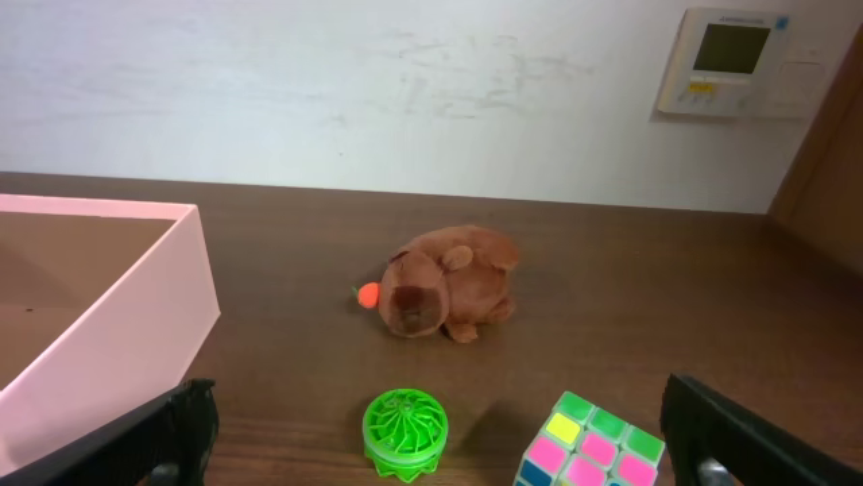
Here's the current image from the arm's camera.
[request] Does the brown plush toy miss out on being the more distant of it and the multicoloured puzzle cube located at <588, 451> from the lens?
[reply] no
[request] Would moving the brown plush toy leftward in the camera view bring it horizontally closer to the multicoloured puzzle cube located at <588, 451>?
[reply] no
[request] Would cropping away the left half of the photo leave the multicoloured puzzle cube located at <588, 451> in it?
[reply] yes
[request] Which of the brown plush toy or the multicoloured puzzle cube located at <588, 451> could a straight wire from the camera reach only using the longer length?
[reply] the brown plush toy
